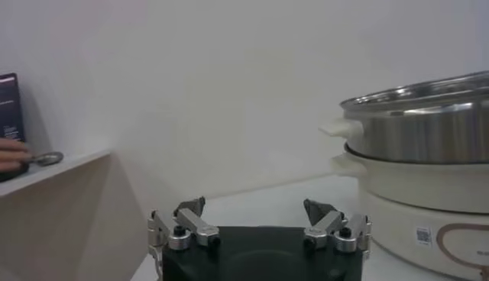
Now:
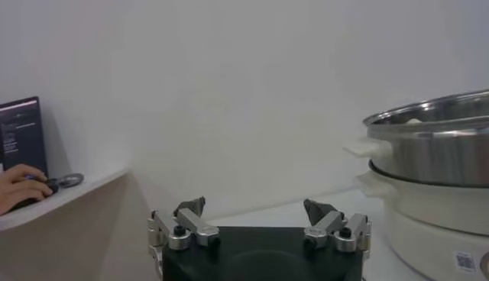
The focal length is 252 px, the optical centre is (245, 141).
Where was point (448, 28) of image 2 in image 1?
[434, 17]
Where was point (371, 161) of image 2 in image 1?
[347, 143]
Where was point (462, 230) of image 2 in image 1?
[424, 206]
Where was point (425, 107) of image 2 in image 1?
[401, 93]
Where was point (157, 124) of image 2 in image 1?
[141, 104]
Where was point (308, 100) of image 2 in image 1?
[293, 84]
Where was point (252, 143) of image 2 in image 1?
[236, 126]
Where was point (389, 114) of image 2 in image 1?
[366, 98]
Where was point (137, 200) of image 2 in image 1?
[119, 181]
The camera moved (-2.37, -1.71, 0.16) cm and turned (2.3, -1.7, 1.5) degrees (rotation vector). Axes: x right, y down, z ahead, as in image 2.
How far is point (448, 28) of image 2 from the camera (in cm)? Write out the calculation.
Same point in image 1: (434, 17)
Lens distortion: small
Corrected for the turn = (434, 17) rotated by (-2.3, 1.7, -1.5) degrees = (439, 22)
Parallax in x = 439 - 448 = -9 px, too small to triangulate
Depth ~ 62.1 cm
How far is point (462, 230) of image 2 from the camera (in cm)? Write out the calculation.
Same point in image 1: (424, 206)
Lens distortion: small
Corrected for the turn = (424, 206) rotated by (-2.3, 1.7, -1.5) degrees = (439, 213)
Parallax in x = 439 - 462 = -23 px
Pixels from centre = 439 - 245 = 194 px
Depth = (focal length * move right - pixels from centre * move ahead) / parallax = (252 * (-2.37) - 194 * 0.16) / (-23) = (-597.24 - 31.04) / (-23) = -628.28 / (-23) = 27.3 cm
